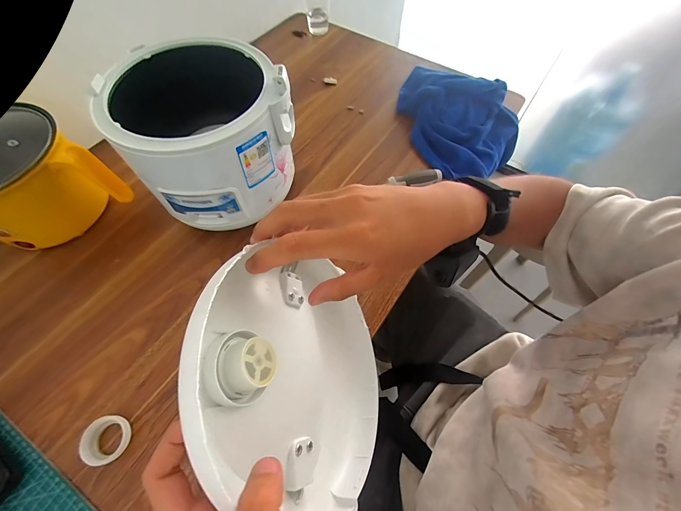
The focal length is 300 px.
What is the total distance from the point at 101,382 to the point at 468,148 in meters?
0.631

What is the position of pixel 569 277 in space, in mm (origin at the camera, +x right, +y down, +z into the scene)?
(245, 23, 319)

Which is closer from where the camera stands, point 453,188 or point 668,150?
point 453,188

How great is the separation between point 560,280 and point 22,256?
28.57 inches

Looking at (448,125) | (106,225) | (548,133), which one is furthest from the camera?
(548,133)

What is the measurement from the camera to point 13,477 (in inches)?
12.29

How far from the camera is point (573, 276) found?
0.316 metres

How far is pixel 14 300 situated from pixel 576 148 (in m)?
1.705

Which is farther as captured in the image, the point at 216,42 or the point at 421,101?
the point at 421,101

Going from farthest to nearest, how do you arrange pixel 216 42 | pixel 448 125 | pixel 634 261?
pixel 448 125, pixel 216 42, pixel 634 261

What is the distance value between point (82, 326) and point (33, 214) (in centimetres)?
16.4

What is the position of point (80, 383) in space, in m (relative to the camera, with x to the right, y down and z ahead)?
(-0.315, 0.155, 0.361)

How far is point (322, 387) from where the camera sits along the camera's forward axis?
29.0 centimetres

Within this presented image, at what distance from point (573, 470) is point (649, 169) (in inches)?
57.55

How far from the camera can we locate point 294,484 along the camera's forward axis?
0.208 m

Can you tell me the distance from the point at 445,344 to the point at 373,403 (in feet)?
0.855

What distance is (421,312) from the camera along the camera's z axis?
0.530 meters

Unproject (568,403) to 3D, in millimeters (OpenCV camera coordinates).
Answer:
(194, 126, 255)

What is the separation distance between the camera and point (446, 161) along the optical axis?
517 mm

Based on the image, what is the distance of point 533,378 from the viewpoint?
0.337 m

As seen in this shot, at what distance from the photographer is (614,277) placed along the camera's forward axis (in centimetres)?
27.5

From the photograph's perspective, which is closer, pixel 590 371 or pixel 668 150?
pixel 590 371

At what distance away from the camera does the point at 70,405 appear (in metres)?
0.350
